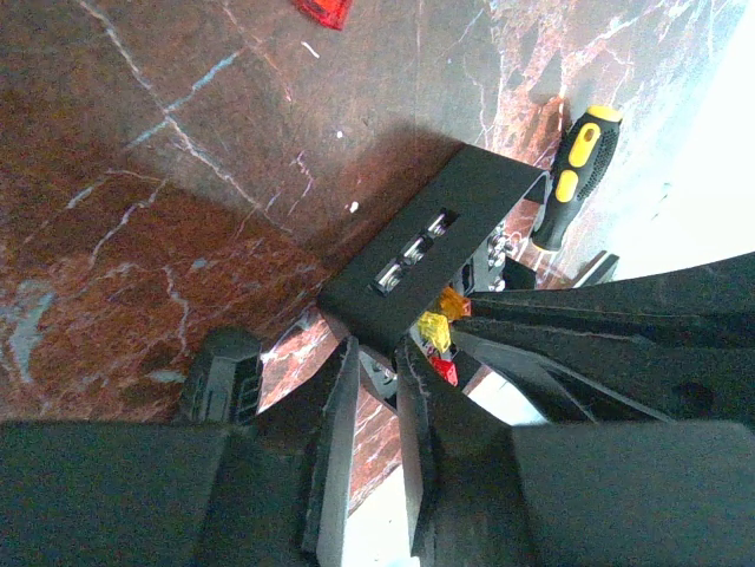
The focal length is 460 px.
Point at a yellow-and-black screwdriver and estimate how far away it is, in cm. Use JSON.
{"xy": [585, 152], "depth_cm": 23.5}
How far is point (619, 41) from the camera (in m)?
0.24
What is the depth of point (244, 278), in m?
0.12
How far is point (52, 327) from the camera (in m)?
0.09
